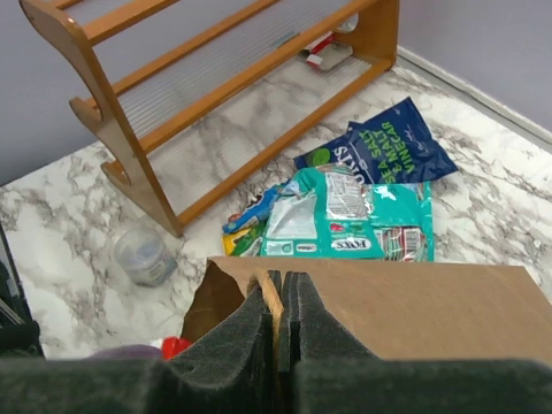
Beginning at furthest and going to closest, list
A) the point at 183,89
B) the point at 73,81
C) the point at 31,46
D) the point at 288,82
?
the point at 288,82, the point at 73,81, the point at 31,46, the point at 183,89

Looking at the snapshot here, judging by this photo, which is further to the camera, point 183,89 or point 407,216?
point 183,89

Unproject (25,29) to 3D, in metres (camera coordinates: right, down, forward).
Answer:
(-0.359, -0.255, 0.679)

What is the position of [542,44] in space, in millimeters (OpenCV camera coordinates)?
(366, -224, 602)

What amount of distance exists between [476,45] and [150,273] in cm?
59.4

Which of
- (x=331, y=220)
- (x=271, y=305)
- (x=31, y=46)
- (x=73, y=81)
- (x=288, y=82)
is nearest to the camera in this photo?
(x=271, y=305)

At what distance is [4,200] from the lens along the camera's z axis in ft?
2.41

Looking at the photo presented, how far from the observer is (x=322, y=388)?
0.03 meters

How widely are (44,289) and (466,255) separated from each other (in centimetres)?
54.3

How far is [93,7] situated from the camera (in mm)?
469

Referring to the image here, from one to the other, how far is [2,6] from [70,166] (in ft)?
0.79

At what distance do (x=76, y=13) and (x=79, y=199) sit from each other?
0.32m

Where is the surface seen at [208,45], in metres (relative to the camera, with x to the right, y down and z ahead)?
(-0.093, -0.225, 0.646)

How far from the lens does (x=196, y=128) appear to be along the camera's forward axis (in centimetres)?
77.4

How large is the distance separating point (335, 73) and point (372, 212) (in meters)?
0.37

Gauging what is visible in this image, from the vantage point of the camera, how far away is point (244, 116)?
30.56 inches

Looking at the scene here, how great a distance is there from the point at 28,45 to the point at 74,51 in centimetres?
34.2

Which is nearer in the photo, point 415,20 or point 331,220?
point 331,220

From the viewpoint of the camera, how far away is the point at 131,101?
0.59m

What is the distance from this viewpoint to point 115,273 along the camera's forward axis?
0.60m

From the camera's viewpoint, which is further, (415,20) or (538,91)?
(415,20)

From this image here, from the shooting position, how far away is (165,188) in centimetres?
69.2

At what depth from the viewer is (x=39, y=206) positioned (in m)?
0.71
